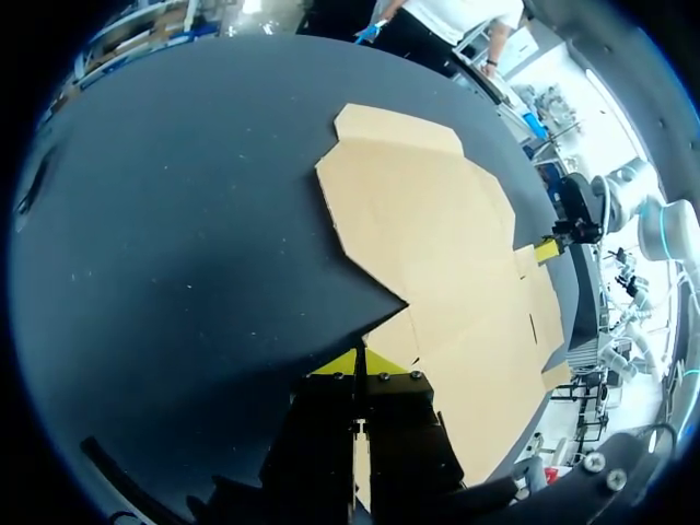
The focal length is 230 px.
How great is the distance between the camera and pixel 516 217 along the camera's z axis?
28.8 cm

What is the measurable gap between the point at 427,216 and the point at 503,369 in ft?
0.566

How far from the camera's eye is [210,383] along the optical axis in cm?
8.9

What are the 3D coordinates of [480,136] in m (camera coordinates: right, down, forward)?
(0.224, -0.247, 0.330)

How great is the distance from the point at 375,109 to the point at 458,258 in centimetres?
16.3

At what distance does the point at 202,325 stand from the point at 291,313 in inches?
1.95

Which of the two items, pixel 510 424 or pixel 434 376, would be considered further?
pixel 510 424

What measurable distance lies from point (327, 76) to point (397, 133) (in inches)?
4.57

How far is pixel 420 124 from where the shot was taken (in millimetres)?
218

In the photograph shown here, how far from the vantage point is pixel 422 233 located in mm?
175

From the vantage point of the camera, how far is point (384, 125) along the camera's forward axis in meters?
0.191

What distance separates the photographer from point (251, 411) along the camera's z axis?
0.307 feet

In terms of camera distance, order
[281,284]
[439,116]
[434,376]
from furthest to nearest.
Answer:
[439,116]
[434,376]
[281,284]

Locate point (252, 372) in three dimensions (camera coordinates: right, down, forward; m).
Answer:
(-0.055, 0.053, 0.101)

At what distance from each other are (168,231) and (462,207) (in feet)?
0.810

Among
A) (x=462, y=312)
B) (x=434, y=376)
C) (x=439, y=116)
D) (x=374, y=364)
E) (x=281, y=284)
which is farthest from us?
(x=439, y=116)

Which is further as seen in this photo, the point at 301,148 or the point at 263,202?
the point at 301,148

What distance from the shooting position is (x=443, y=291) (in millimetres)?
169

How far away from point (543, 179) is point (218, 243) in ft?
14.086

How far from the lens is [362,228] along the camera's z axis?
14.7 centimetres

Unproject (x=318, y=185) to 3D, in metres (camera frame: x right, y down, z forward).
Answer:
(-0.028, -0.058, 0.148)

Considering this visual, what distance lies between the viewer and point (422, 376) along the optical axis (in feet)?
0.266
